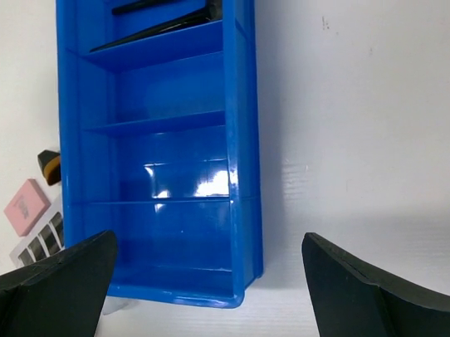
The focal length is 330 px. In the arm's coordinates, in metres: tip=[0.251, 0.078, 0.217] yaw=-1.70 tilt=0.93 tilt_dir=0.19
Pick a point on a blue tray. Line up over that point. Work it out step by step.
Blue tray: at (160, 149)
Where the gripper would land: (295, 214)
Gap right in the picture ≈ -0.155 m
Gap up in the picture ≈ 0.074 m
Picture right, in the arm's axes = (cos(yaw), sin(yaw)) = (cos(-1.70), sin(-1.70)) = (-0.129, -0.992)
Picture up, in the arm's axes = (-sin(yaw), cos(yaw)) = (0.992, -0.129)
Move = gap right × picture right + gap up × picture up = -0.155 × (-0.129, -0.992) + 0.074 × (0.992, -0.129) = (0.093, 0.144) m
Target = tip + move = (0.251, 0.078) + (0.093, 0.144) = (0.344, 0.222) m
Distance to move = √(0.093² + 0.144²) = 0.171 m
Lined up before the move (within 0.02 m)? 0.171 ≥ 0.02, so no
